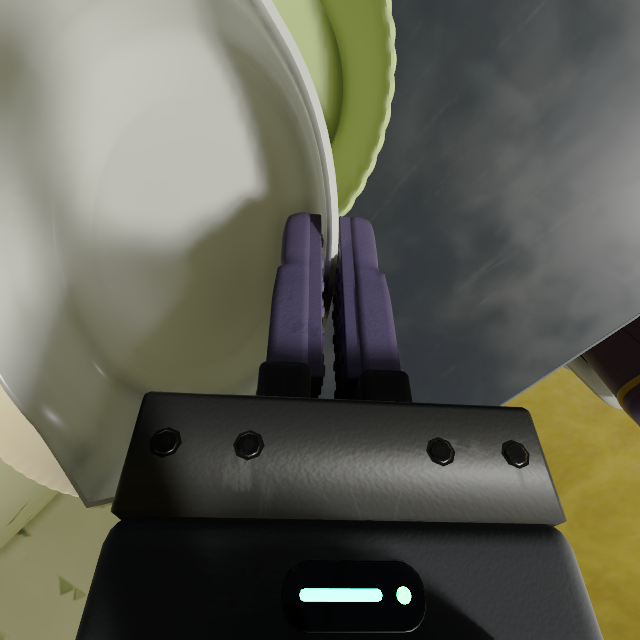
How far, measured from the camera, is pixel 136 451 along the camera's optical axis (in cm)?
6.3

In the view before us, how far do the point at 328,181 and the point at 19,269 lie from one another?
0.13 meters

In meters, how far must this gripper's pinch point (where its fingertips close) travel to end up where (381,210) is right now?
0.09

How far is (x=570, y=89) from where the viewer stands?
0.571 feet

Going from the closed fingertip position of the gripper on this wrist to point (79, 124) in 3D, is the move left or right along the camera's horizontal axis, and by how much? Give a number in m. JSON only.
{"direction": "left", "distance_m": 0.088}

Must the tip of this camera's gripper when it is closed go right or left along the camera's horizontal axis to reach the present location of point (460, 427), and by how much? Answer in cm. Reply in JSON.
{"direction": "right", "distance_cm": 2.2}

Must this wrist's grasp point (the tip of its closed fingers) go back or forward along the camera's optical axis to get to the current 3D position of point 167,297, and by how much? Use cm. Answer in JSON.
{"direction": "forward", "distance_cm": 4.3}

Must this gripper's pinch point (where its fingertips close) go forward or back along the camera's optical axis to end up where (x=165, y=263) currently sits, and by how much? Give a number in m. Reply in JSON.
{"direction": "forward", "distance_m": 0.037}

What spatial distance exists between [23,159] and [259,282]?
0.09 metres

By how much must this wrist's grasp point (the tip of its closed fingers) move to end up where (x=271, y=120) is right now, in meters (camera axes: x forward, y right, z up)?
(0.008, -0.018, 0.040)

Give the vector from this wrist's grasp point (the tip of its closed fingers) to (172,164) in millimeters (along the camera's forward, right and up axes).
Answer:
(22, -56, 30)

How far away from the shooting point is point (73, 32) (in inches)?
4.80

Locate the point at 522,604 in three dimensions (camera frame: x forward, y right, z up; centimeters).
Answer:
(5.5, 2.7, -3.8)

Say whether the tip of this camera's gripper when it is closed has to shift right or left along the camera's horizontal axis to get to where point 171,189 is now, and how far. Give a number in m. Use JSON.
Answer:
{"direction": "left", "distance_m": 0.057}

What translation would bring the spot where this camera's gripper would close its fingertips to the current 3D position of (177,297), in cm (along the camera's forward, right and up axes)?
(4.2, -6.1, -1.7)

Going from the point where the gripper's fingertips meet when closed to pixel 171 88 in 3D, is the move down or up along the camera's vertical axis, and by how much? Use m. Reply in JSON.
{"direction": "up", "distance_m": 0.052}

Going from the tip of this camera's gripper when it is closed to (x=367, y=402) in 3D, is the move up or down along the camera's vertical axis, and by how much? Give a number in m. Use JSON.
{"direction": "down", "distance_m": 0.041}

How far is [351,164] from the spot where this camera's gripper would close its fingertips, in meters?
0.06

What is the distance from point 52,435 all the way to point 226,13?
0.16 meters

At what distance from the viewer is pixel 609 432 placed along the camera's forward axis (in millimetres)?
1500
